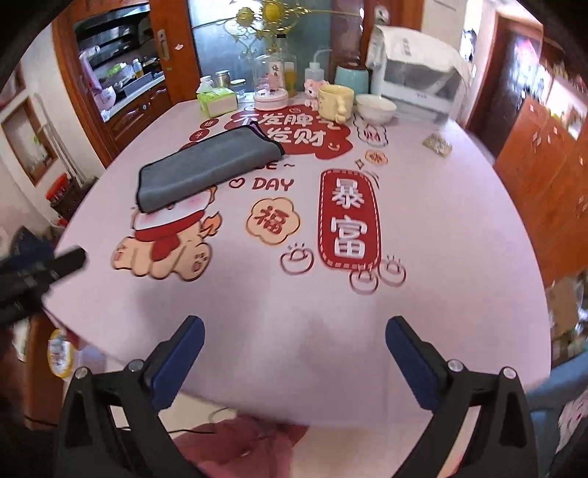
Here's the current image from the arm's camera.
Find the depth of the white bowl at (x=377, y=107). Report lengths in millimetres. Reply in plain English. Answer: Maybe 479 mm.
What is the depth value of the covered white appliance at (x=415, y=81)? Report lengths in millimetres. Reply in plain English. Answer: Roughly 424 mm.
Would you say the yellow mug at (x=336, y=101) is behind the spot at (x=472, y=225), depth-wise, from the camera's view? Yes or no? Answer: yes
